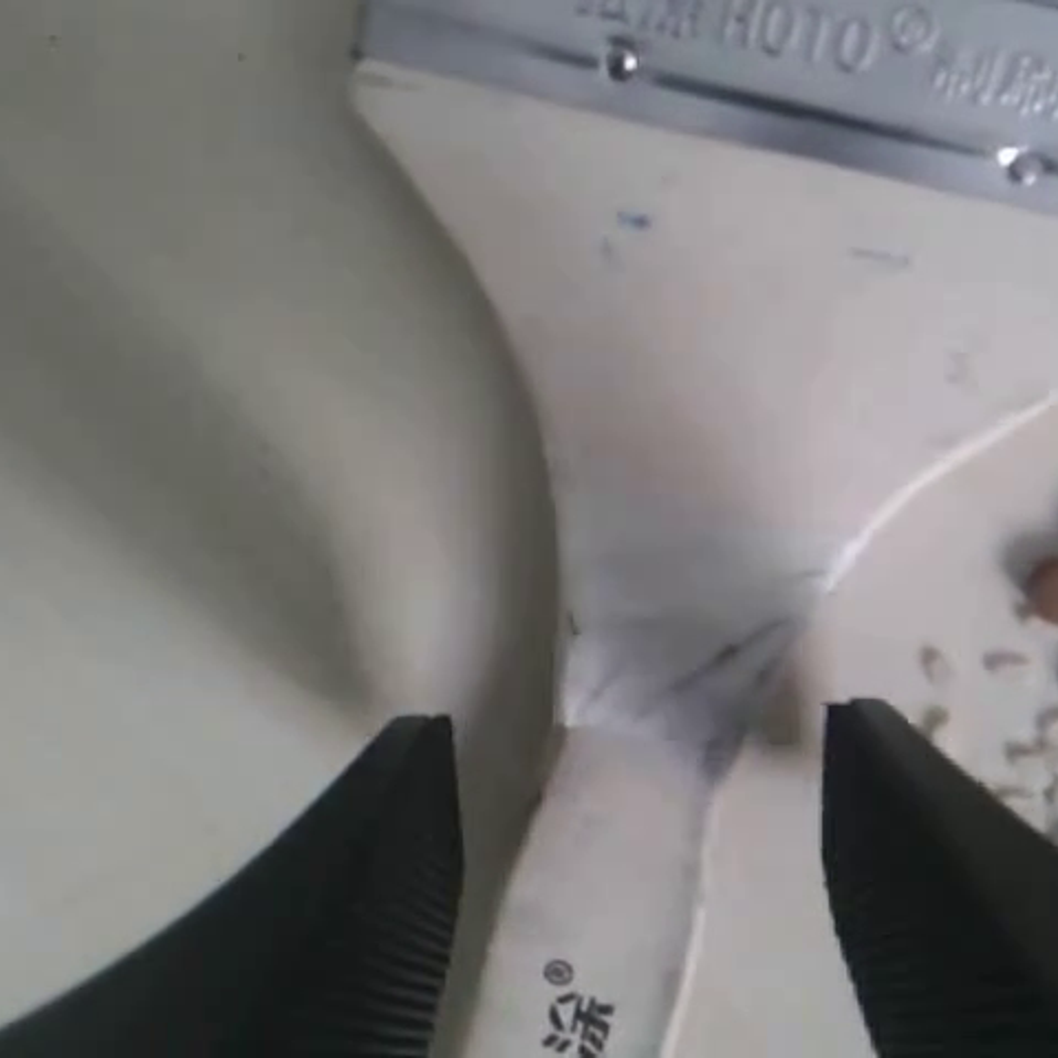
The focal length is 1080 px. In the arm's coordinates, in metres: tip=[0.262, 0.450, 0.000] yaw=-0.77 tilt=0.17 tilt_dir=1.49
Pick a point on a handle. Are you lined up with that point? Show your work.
Handle: at (649, 554)
Going straight down, the gripper lands at: (637, 782)
Gap right in the picture ~ 0.001 m
Gap up in the picture ~ 0.026 m
Picture right, in the arm's axes = (cos(yaw), sin(yaw)) = (cos(-0.77), sin(-0.77)) = (0.718, -0.696)
Picture up, in the arm's axes = (-sin(yaw), cos(yaw)) = (0.696, 0.718)
Move = gap right * picture right + gap up * picture up = 0.001 * (0.718, -0.696) + 0.026 * (0.696, 0.718) = (0.019, 0.018) m
Target = tip + move = (0.262, 0.450) + (0.019, 0.018) = (0.281, 0.468) m
Distance to move = sqrt(0.019**2 + 0.018**2) = 0.026 m
Lined up (within 0.02 m)? 0.026 >= 0.02, so no
